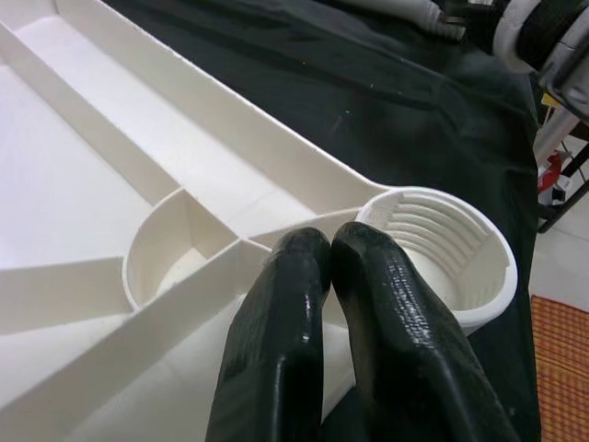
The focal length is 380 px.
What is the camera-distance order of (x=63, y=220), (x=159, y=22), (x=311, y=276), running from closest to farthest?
(x=311, y=276)
(x=63, y=220)
(x=159, y=22)

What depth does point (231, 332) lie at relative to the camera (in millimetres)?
70

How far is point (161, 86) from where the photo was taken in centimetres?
21.3

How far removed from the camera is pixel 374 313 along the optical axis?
0.07m

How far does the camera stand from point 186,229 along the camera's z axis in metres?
0.16

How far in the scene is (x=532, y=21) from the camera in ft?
0.70

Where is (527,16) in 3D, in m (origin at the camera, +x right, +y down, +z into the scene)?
(0.133, -0.118, 0.214)

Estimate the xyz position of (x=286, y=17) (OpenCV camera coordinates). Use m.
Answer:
(-0.010, -0.167, 0.306)

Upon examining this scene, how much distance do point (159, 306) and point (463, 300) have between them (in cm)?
11.0

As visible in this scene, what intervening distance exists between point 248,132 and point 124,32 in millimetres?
109

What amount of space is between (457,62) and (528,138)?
0.294ft

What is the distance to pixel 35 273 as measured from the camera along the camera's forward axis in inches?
4.54

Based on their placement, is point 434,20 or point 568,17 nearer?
point 568,17

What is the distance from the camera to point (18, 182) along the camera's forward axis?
0.563ft

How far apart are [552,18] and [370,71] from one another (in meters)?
0.11

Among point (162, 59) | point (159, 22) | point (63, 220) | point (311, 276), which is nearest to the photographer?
point (311, 276)

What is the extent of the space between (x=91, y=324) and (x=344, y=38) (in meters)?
0.27

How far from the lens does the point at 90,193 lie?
0.17m

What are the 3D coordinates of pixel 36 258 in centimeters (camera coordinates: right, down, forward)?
(-10.3, 1.5, 14.5)

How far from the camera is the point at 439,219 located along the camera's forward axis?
0.15 metres

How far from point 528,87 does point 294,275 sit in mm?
311

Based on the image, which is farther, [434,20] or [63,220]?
[434,20]

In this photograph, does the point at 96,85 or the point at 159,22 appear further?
the point at 159,22
